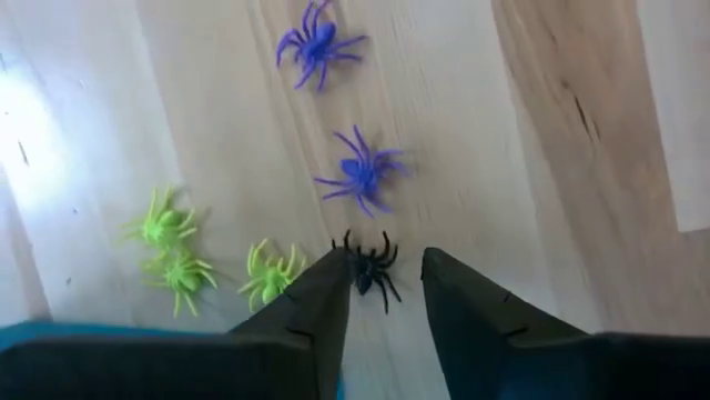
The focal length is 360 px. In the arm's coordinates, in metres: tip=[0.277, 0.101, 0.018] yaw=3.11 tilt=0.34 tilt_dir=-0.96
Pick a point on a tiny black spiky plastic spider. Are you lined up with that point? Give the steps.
Tiny black spiky plastic spider: at (371, 265)
Going straight down, the gripper lands at: (399, 247)
Error right in the image ≈ -0.011 m
Error up in the image ≈ -0.007 m
Image right, in the arm's axes = (cos(yaw), sin(yaw)) = (cos(3.11), sin(3.11)) = (-1.000, 0.032)
Image up, in the arm's axes = (-sin(yaw), cos(yaw)) = (-0.032, -1.000)
Move = error right * image right + error up * image up = -0.011 * (-1.000, 0.032) + (-0.007) * (-0.032, -1.000) = (0.011, 0.007) m
Target = tip + move = (0.277, 0.101) + (0.011, 0.007) = (0.288, 0.108) m
Distance to move = sqrt(0.011^2 + 0.007^2) = 0.013 m
Lined up (within 0.02 m)? 0.013 < 0.02, so yes
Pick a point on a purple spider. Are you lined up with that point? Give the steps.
Purple spider: at (316, 48)
Going straight down, the gripper lands at: (399, 247)
Error right in the image ≈ -0.030 m
Error up in the image ≈ 0.074 m
Image right, in the arm's axes = (cos(yaw), sin(yaw)) = (cos(3.11), sin(3.11)) = (-1.000, 0.032)
Image up, in the arm's axes = (-sin(yaw), cos(yaw)) = (-0.032, -1.000)
Move = error right * image right + error up * image up = -0.030 * (-1.000, 0.032) + 0.074 * (-0.032, -1.000) = (0.028, -0.075) m
Target = tip + move = (0.277, 0.101) + (0.028, -0.075) = (0.305, 0.026) m
Distance to move = sqrt(0.028^2 + (-0.075)^2) = 0.080 m
Lined up (within 0.02 m)? 0.080 >= 0.02, so no
